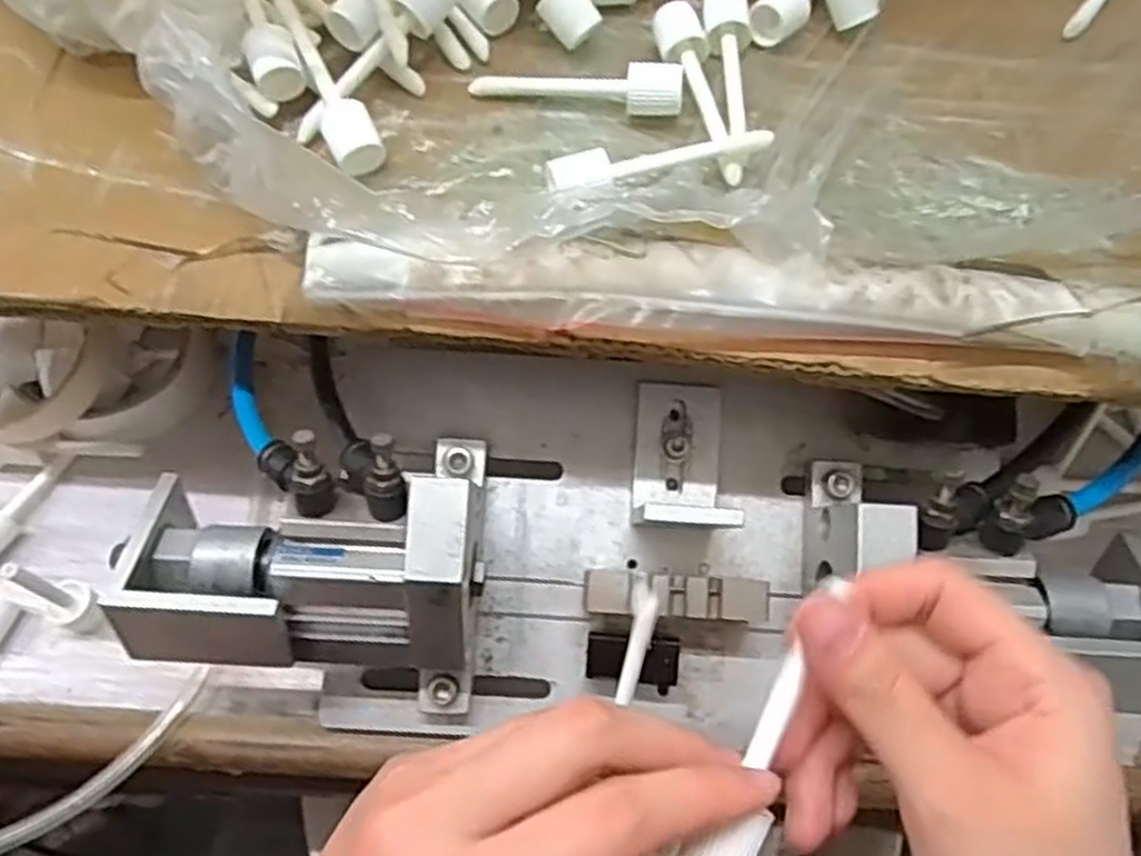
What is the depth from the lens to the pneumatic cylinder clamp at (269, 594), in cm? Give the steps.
Edge pixels: (99, 599), (473, 596)
Physical size across the line of sight ~ 14.1 cm
Size in pixels = sqrt((473 - 99)**2 + (599 - 596)**2) = 374 px
Focal length ~ 860 px
Depth = focal length * physical size / size in pixels = 860 * 14.1 / 374 = 32.4 cm
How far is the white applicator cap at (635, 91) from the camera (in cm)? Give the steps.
Edge pixels: (468, 89), (683, 89)
Physical size across the line of sight ~ 8.2 cm
Size in pixels = 683 - 468 = 215 px
Depth = focal length * physical size / size in pixels = 860 * 8.2 / 215 = 32.8 cm
